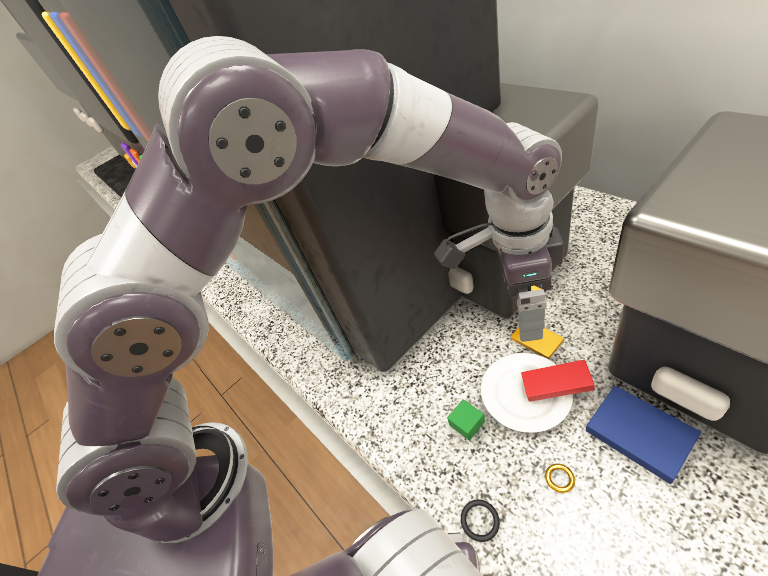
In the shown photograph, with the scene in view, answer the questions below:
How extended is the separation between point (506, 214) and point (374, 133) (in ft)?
0.65

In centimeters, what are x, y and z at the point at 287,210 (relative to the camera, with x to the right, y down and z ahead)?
(-15.1, -12.1, 65.6)

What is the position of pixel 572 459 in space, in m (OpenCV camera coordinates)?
(0.326, 0.296, 0.726)

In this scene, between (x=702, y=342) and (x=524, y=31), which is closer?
(x=702, y=342)

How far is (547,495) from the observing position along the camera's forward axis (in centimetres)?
69.8

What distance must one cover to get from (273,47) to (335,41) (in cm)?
8.7

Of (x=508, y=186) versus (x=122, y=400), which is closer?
(x=122, y=400)

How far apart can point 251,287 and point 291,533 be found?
1.06m

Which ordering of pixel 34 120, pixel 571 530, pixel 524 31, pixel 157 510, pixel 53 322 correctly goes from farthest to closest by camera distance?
1. pixel 53 322
2. pixel 34 120
3. pixel 524 31
4. pixel 571 530
5. pixel 157 510

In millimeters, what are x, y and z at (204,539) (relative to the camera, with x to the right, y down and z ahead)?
(-181, 254, 424)

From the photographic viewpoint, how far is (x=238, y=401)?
7.085ft

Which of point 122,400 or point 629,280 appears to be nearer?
point 122,400

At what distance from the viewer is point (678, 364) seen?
65.4 cm

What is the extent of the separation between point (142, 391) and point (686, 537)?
2.476ft

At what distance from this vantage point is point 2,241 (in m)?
2.58

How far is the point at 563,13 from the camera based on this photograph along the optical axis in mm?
1201

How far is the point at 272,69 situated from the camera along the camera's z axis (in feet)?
0.80

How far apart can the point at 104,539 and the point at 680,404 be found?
2.637ft

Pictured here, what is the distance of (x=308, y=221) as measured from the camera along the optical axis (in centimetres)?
62.3

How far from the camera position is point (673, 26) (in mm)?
1042

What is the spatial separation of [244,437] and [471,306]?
4.904 feet

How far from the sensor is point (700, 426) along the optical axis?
28.04 inches

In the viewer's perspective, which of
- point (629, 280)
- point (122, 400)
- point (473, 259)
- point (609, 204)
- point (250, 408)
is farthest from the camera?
point (250, 408)
